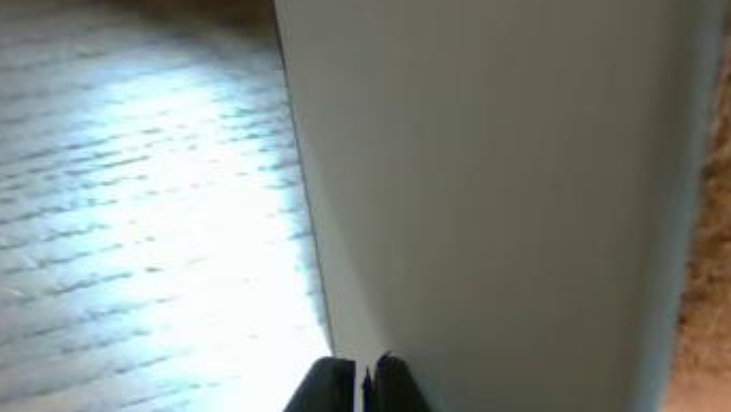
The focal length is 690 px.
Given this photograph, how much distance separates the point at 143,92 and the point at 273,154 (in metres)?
0.03

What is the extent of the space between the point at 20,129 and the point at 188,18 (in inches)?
1.41

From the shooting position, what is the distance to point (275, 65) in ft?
0.43

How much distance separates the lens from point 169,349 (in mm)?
156

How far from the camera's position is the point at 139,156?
131 millimetres

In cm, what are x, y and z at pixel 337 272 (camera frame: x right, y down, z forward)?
(-0.6, 1.4, 14.8)

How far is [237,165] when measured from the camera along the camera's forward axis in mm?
139

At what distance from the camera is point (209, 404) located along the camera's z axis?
169mm

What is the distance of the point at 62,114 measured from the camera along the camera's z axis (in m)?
0.12

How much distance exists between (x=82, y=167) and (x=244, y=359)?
6.2 centimetres

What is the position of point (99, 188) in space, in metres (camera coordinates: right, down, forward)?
(-0.051, -0.003, 0.131)

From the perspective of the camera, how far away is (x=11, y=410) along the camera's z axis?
150 millimetres

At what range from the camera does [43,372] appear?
14.8cm

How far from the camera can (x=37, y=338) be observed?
0.471 feet

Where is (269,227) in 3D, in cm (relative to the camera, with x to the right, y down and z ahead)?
(-2.1, 0.4, 14.9)

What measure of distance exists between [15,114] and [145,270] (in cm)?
4.2
